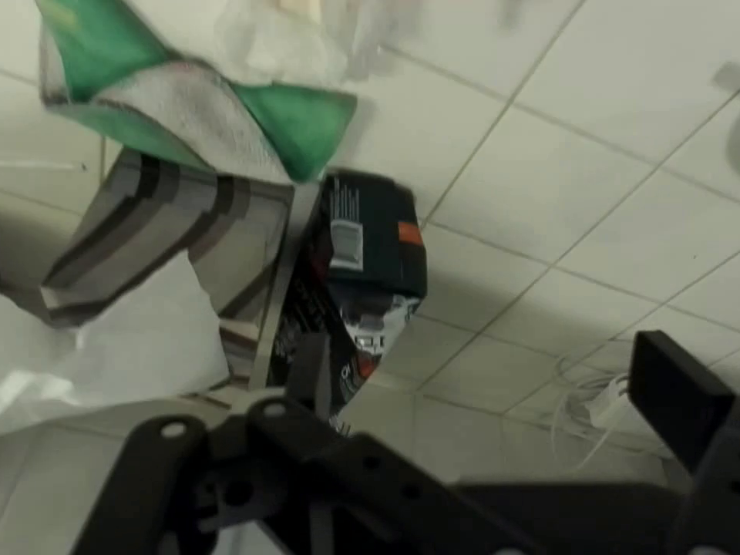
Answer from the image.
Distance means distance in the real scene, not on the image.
**dist the spot at pixel <714, 365> to the spot at pixel <465, 28>? Tell me briefly.**
Approximately 40.6 cm.

**At what distance from the camera does the spot at pixel <465, 28> appear? Tell me briefly.**
Roughly 28.8 cm from the viewpoint.

**Which one is deeper in the image, the spot at pixel <714, 365> or the spot at pixel <202, 267>? Answer in a sentence.**
The more distant is the spot at pixel <714, 365>.

**The spot at pixel <434, 402> — depth? Tell me briefly.**
Roughly 62.2 cm from the viewpoint.

